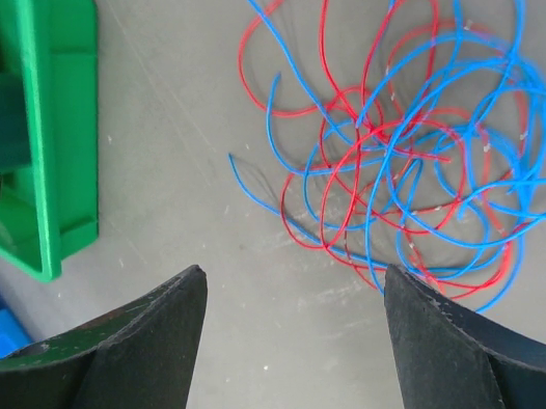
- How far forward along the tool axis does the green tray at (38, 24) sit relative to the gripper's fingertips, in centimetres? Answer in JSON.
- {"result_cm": 17.7}
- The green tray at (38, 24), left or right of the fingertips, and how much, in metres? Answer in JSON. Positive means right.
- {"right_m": -0.164}
